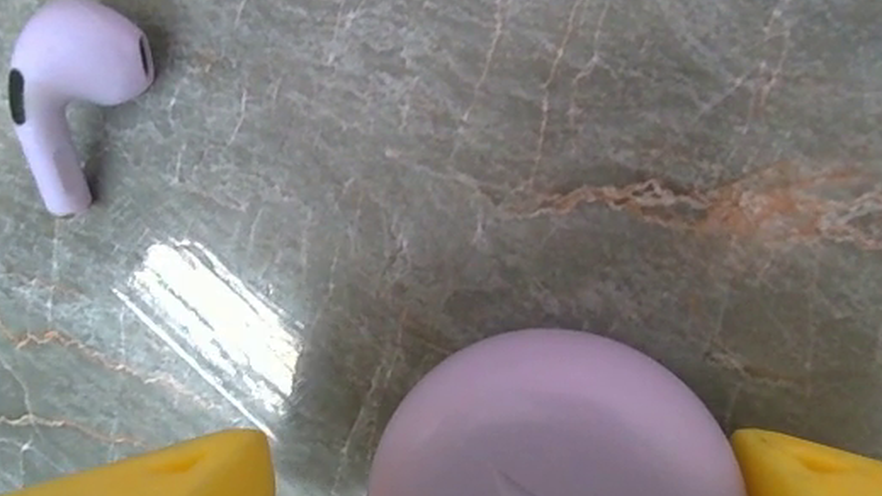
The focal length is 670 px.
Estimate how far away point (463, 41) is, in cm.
9.3
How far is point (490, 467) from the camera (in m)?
0.076
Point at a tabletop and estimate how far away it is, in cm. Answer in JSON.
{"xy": [711, 63], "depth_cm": 8.7}
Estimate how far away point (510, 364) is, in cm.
8.0
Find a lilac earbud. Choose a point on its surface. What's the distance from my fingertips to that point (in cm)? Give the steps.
Where the fingertips would meet: pixel (497, 459), depth ≈ 9.3 cm
Lilac earbud: pixel (63, 89), depth ≈ 9.2 cm
Ahead = object depth - fingertip depth = 9.2 - 9.3 = -0.1 cm
Right of the fingertips ≈ -6.0 cm
Down from the fingertips ≈ -5.2 cm
Total distance = √(ahead² + right² + down²) = √((-0.1)² + (-6.0)² + (-5.2)²) = 7.9 cm
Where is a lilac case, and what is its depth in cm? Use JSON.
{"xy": [556, 478], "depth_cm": 7.5}
